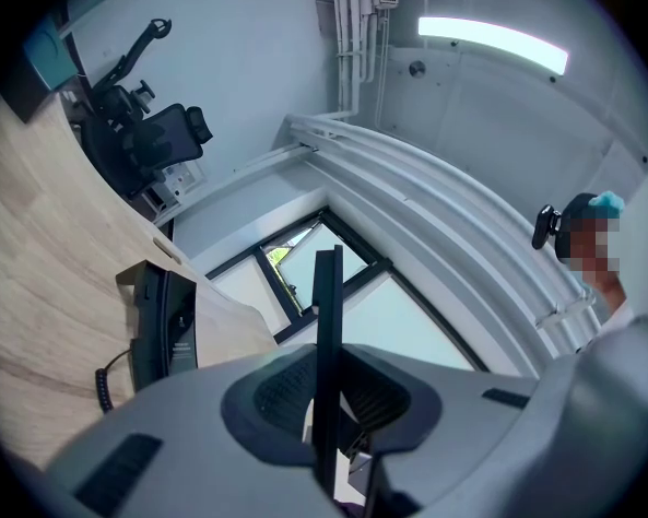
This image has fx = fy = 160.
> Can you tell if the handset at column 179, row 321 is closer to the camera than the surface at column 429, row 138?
yes
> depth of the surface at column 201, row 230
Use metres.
roughly 1.37m
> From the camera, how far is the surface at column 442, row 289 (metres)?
roughly 0.93m
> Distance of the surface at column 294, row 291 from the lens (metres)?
roughly 1.57m
